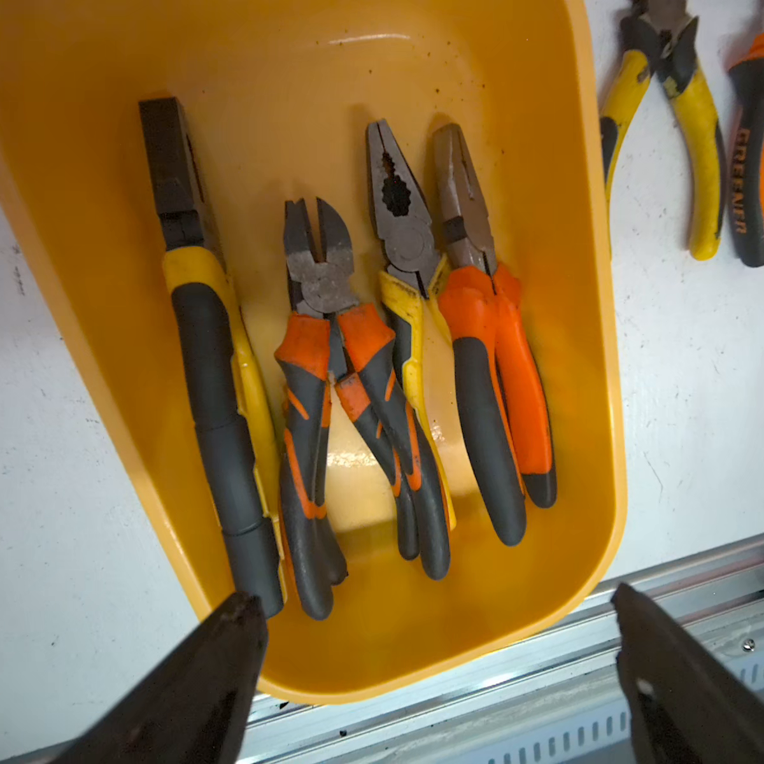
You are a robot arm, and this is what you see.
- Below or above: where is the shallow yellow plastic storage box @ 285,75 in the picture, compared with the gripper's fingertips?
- above
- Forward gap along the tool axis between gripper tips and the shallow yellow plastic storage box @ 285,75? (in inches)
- roughly 5.1 in
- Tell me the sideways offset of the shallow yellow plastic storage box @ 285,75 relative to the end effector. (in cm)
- left 5.6 cm
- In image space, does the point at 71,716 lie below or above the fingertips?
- below
